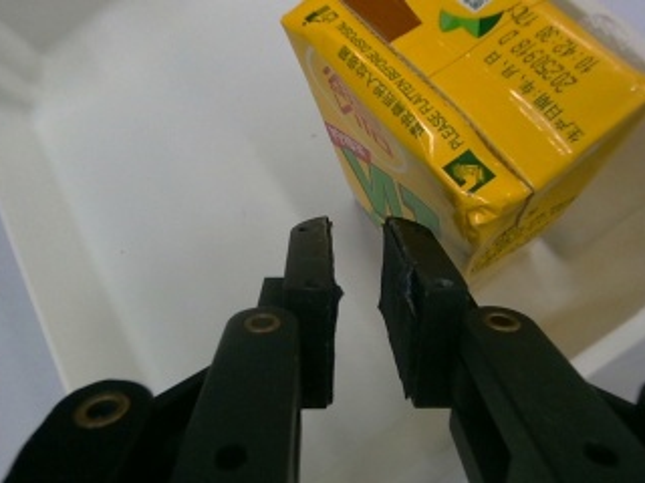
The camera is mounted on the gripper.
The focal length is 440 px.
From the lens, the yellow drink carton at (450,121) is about 8.2 centimeters away.
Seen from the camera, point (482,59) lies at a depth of 8.3 centimeters.
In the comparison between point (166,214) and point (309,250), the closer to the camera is point (309,250).
